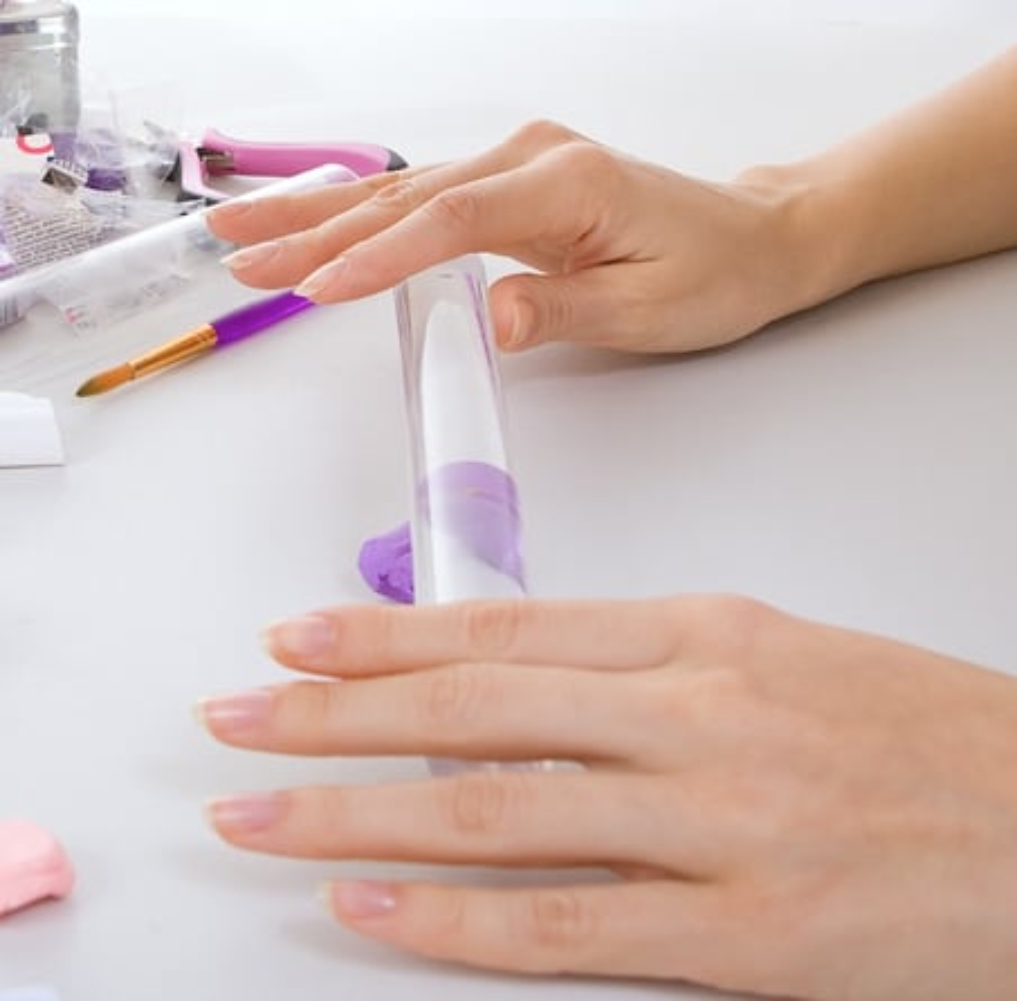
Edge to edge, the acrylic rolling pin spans 22 millimetres.
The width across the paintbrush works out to 7 millimetres.
